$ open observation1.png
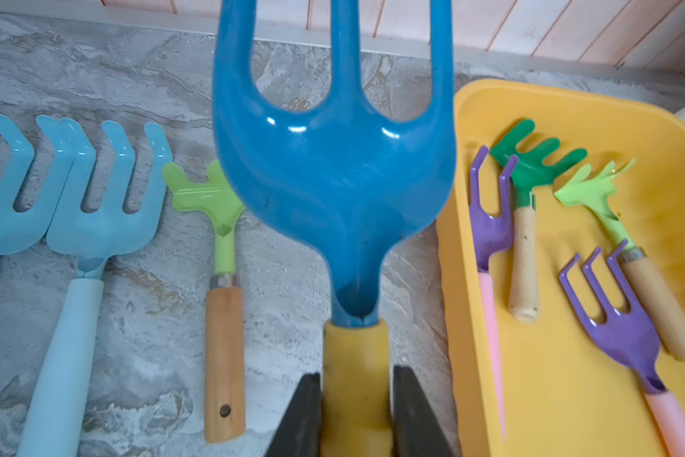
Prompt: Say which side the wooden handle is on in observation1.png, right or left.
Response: left

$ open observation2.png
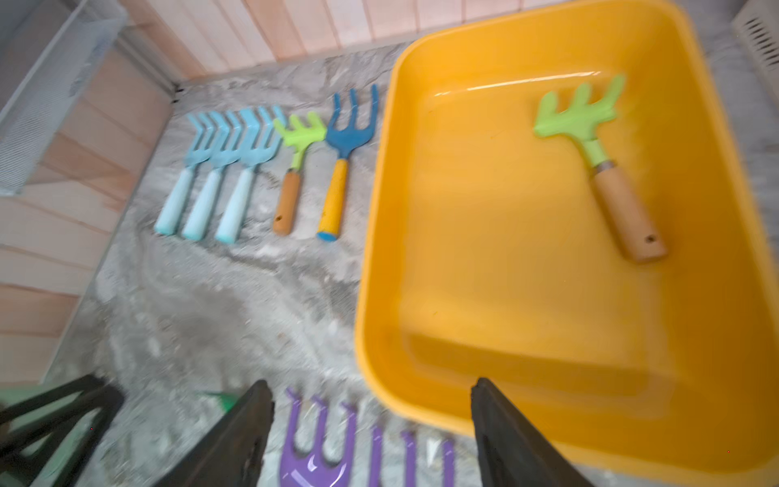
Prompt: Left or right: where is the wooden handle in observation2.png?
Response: right

